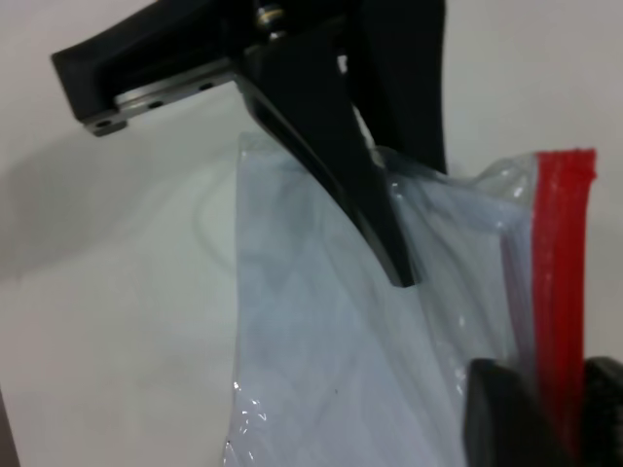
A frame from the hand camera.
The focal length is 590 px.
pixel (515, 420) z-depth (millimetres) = 100
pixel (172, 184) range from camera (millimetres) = 432
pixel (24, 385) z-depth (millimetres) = 394
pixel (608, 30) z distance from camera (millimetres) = 374
